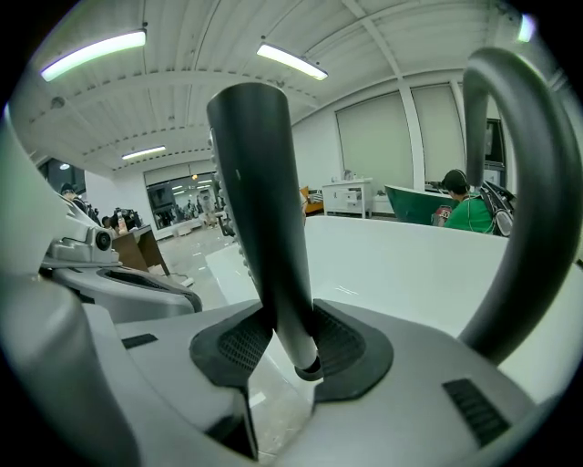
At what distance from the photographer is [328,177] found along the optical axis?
3.396 meters

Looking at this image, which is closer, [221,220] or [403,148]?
[221,220]

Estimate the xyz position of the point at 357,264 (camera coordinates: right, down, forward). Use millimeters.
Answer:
(358, 184, 724)

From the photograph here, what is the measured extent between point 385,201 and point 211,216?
509.1 centimetres

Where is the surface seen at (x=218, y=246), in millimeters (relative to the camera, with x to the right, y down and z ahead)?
(-1454, 293, 2436)

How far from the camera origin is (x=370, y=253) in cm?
67.2

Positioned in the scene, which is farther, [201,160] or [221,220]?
[201,160]

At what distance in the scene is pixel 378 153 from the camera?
2.381m

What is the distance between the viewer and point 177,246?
9.589 feet

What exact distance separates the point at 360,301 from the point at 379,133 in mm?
3147

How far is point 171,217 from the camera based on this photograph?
161.57 inches

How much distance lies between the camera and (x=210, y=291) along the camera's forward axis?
1.235 m

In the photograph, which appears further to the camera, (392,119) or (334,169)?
(334,169)

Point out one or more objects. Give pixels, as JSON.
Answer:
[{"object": "arched spout", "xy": [524, 181]}]

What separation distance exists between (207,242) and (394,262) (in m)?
3.344

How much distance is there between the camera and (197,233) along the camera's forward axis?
3.896 meters

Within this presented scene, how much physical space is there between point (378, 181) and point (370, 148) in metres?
0.733

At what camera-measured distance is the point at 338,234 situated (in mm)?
799
